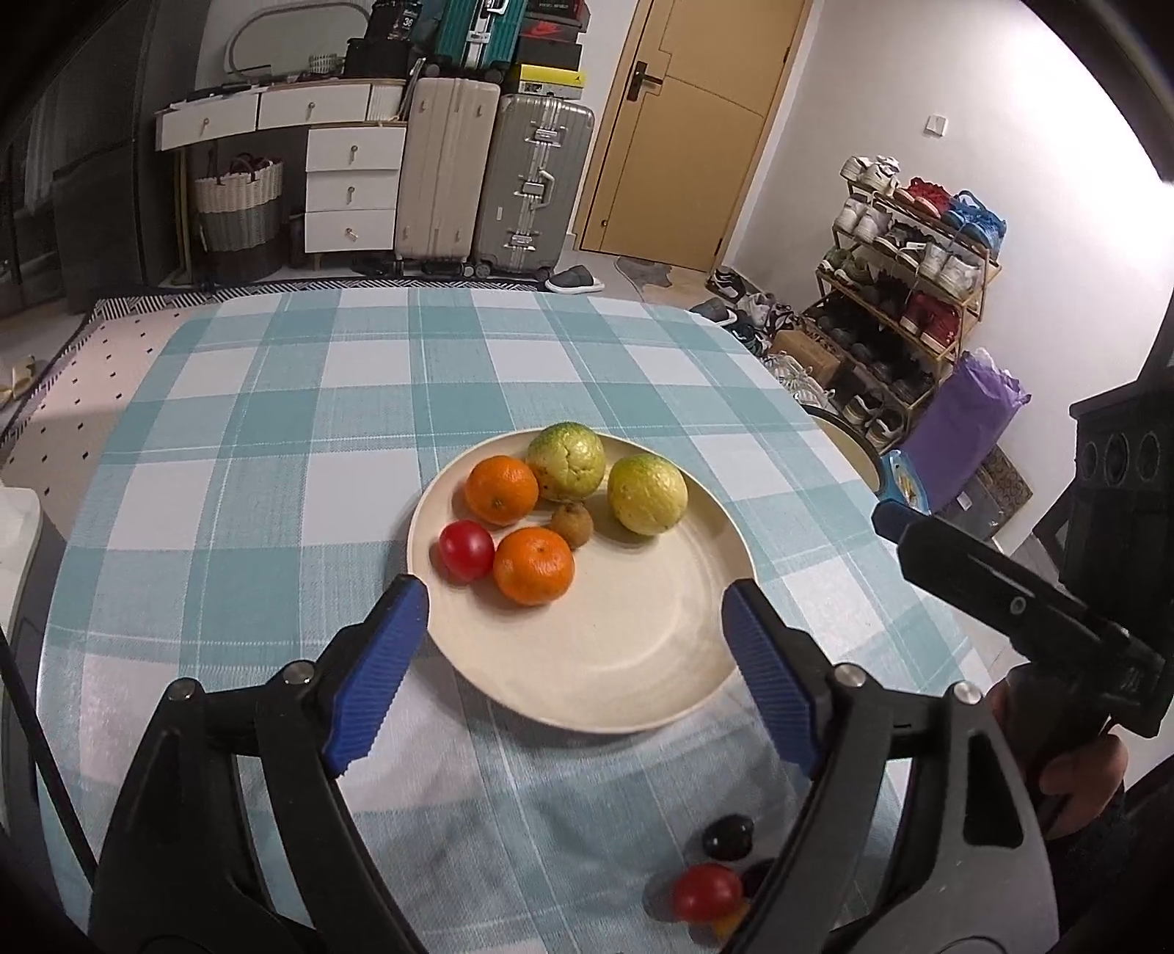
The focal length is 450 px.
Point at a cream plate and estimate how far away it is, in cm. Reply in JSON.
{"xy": [610, 661], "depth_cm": 23.4}
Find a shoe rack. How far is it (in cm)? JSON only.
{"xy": [910, 279], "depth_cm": 132.7}
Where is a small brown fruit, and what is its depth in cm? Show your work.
Location: (573, 523)
Edge pixels: (557, 508), (590, 539)
Size in the image = sqrt((590 - 557)^2 + (539 - 508)^2) = 45 px
Real size ≈ 2.8 cm
Distance = focal length * real size / size in the image = 450 * 2.8 / 45 = 28.0 cm
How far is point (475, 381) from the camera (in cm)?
39.0
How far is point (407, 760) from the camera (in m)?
0.169
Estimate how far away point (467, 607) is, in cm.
23.7
